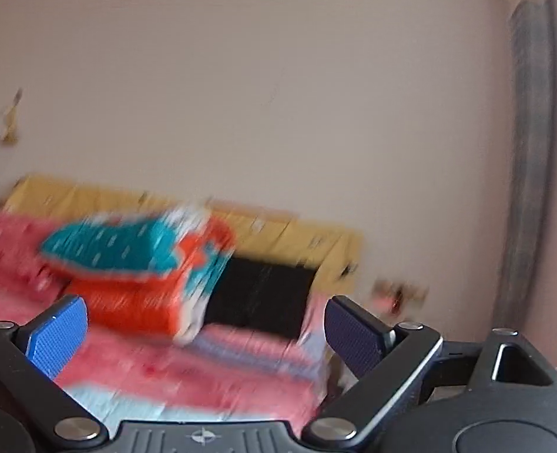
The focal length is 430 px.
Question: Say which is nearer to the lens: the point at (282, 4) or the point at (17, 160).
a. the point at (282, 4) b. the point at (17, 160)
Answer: a

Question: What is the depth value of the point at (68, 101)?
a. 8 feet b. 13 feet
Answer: a

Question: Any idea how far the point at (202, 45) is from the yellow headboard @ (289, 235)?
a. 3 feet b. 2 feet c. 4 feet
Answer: c

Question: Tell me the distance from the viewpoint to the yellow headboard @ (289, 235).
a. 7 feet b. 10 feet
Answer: a

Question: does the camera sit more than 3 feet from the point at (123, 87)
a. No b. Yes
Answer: b

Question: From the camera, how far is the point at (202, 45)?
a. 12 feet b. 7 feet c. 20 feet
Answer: b

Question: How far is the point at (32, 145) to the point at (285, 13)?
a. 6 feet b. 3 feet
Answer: a

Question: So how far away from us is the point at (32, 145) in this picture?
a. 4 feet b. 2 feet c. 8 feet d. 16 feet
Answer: c

